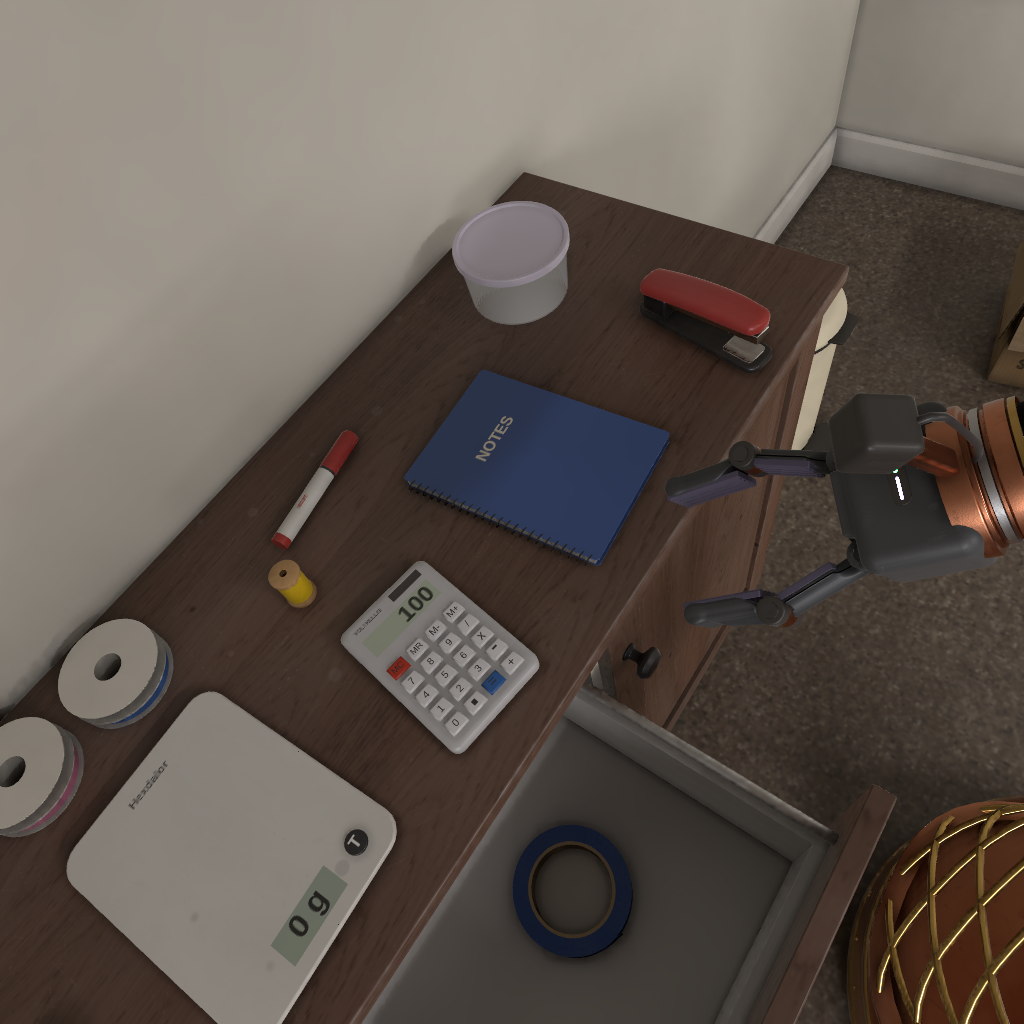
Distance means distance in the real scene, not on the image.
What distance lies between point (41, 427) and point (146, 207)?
191mm

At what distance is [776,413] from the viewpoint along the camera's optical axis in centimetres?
91.6

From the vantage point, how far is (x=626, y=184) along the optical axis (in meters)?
1.216

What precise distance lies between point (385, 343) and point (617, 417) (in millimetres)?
287

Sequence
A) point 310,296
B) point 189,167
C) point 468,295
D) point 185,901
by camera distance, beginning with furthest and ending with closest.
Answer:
point 468,295 > point 310,296 > point 189,167 > point 185,901

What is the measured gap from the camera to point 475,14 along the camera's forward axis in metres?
0.796

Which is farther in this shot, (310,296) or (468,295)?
(468,295)

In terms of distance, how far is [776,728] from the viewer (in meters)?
1.340

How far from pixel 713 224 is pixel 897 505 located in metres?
1.409

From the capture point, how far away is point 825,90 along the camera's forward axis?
1814mm

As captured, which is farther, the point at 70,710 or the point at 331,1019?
the point at 70,710

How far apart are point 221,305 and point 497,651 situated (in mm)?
397

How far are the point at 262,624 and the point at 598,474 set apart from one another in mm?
334

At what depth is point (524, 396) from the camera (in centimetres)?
76.6

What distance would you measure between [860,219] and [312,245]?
1681mm

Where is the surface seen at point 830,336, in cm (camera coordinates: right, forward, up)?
(54.5, 131.4, 30.0)

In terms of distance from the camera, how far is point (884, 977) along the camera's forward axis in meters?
0.956

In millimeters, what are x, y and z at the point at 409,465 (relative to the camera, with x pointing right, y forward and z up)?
(-101, 760, 46)

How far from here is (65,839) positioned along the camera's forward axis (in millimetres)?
620

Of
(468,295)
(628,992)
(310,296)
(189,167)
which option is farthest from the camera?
(468,295)

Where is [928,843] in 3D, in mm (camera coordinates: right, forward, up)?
(559, 1030, -445)

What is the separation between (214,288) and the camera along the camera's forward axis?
2.233 feet

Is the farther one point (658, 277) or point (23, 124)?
point (658, 277)
